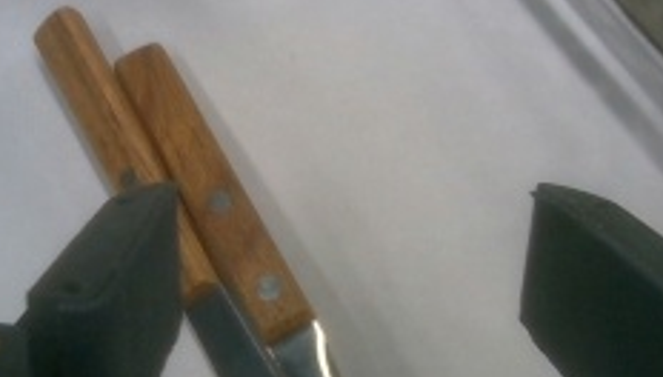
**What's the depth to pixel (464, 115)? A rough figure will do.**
about 18 cm

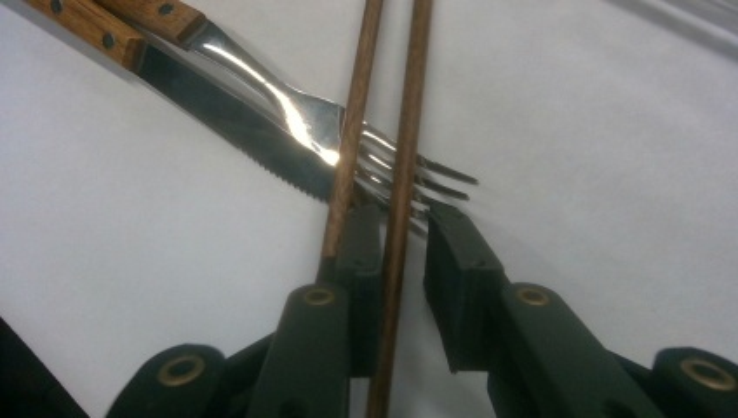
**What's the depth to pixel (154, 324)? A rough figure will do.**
about 11 cm

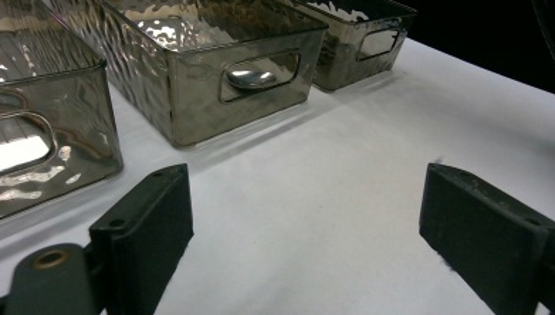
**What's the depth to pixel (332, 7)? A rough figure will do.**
about 46 cm

